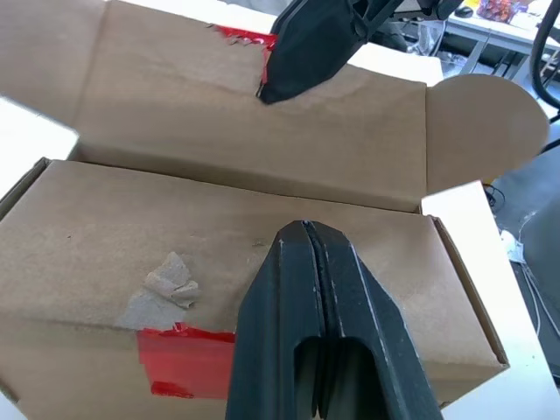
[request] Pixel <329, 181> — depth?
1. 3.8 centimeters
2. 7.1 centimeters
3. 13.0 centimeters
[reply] 3.
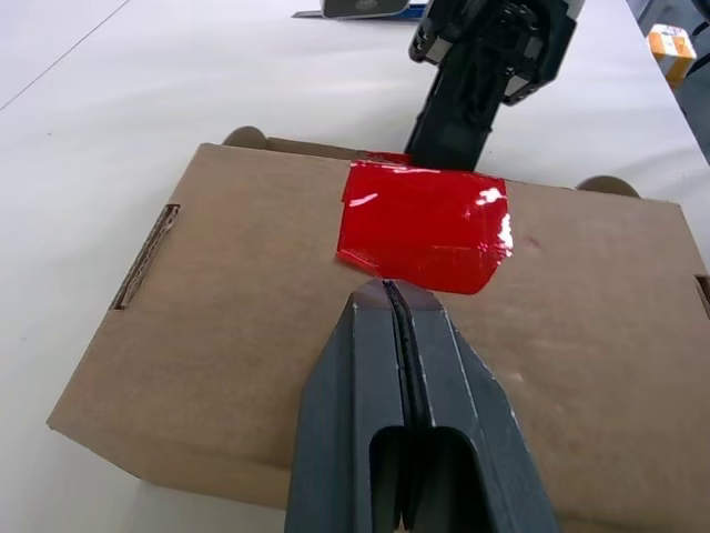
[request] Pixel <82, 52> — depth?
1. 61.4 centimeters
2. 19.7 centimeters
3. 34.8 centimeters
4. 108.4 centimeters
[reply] 3.
